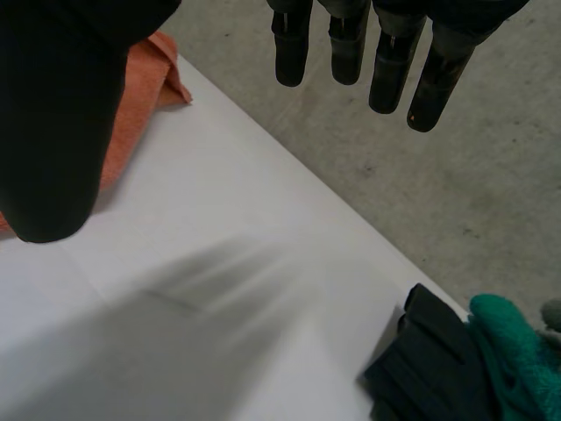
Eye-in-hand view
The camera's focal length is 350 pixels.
Question: For this image, is the camera closer to the spot at pixel [174, 316] or not, when compared with the spot at pixel [308, 91]? Reply YES or NO.
Answer: YES

Question: Not the pixel distance, the real one: how far is the spot at pixel [351, 388] from the spot at pixel [257, 352]?
Answer: about 3.3 inches

Question: need distance the spot at pixel [458, 326] to the spot at pixel [305, 129]
Answer: about 18.8 inches

Question: Under 10 inches from the camera, the spot at pixel [305, 129]? Reply YES or NO.
Answer: NO

Question: How far into the scene is the spot at pixel [351, 388], counting from the camera?
Answer: about 10.1 inches

